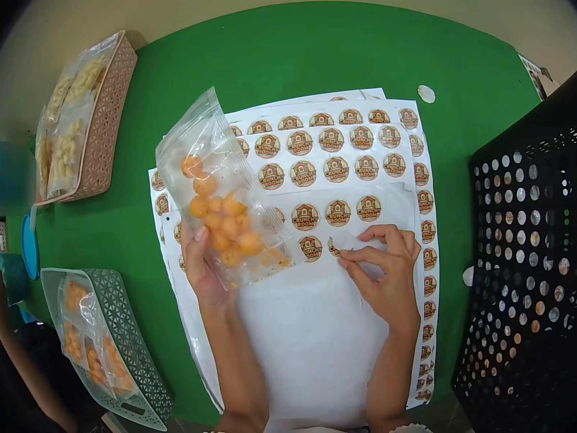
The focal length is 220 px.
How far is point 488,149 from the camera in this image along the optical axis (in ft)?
0.645

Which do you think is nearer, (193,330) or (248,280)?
(248,280)

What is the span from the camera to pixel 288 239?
26.2 cm

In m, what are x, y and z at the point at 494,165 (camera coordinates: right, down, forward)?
(0.256, -0.062, 0.179)

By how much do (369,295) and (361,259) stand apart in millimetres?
41

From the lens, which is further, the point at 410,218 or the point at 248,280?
the point at 410,218

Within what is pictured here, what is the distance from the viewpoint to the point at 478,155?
0.224m

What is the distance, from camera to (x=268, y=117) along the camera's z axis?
0.859ft

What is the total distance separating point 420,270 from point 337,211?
138 millimetres

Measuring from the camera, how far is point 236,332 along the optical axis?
228mm

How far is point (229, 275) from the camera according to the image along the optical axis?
192 millimetres

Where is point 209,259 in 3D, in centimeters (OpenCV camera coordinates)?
(-7.6, 4.2, 20.2)

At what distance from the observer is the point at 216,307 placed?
0.205 meters

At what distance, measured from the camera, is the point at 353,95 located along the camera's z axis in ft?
0.849

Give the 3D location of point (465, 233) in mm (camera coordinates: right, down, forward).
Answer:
(259, 27, 250)

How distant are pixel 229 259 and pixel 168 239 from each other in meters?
0.132

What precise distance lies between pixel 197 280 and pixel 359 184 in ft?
0.679

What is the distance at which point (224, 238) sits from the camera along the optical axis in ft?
0.583

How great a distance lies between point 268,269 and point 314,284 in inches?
3.79

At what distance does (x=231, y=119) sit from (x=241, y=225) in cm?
16.7
